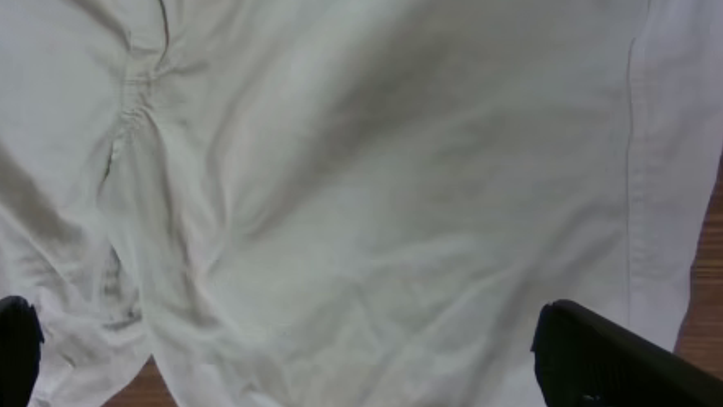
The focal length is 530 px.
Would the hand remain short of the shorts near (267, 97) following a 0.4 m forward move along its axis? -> no
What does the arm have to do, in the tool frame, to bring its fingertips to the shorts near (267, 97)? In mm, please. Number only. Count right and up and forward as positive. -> (-11, -29, 195)
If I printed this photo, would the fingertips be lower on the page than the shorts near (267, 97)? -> yes
